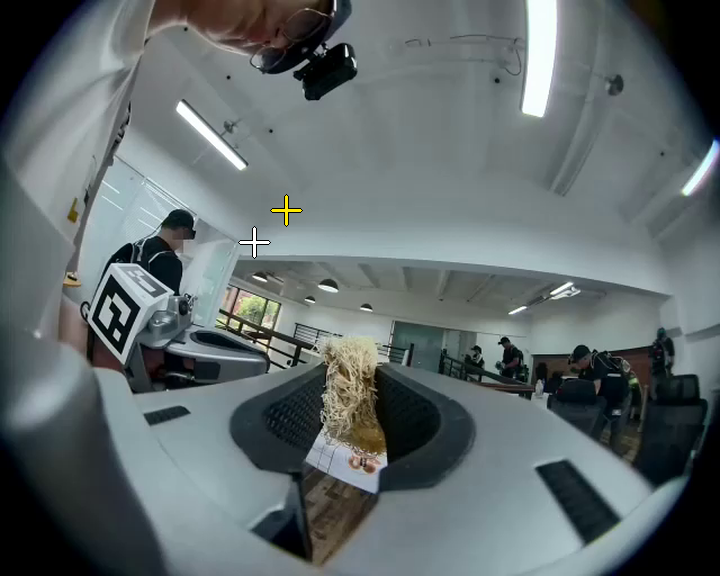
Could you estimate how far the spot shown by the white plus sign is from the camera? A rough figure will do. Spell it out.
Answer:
Two hundred eighty centimetres
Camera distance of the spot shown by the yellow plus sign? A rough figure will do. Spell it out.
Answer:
Two hundred seventy-eight centimetres
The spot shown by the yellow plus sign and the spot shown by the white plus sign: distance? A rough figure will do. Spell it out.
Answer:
Eighty-two centimetres
